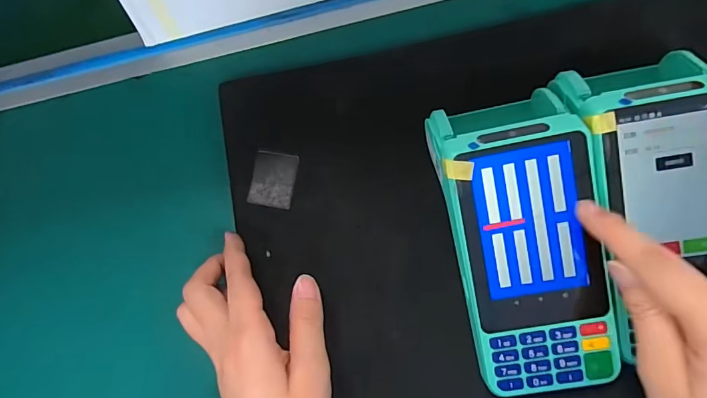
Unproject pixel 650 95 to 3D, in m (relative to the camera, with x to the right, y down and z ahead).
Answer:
(0.153, -0.053, 0.233)

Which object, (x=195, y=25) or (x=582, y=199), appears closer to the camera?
(x=582, y=199)

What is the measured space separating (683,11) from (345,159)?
234 millimetres

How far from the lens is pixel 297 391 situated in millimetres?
225

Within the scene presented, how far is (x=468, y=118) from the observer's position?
0.268 meters

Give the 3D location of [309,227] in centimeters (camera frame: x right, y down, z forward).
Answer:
(-3.0, 1.9, 29.3)

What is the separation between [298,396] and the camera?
22.5 cm

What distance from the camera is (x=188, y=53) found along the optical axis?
337 mm

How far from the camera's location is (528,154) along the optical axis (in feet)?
0.767

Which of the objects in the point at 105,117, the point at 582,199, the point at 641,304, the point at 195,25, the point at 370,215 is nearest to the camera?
the point at 641,304

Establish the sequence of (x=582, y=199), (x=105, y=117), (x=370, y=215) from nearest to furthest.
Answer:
(x=582, y=199), (x=370, y=215), (x=105, y=117)

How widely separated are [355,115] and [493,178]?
0.369 feet

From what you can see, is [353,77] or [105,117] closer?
[353,77]

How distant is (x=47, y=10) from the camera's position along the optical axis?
0.397 m

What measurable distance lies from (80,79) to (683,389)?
43.0 centimetres

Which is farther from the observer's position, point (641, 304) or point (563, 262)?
point (563, 262)

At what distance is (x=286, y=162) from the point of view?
304 mm

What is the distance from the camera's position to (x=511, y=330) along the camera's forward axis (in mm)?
244

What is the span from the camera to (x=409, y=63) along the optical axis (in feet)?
1.029

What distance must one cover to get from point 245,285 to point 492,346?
0.475 ft

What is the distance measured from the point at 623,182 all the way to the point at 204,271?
245mm

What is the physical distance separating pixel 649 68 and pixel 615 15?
4.4cm

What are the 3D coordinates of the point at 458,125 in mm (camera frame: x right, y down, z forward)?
(61, -43, 260)
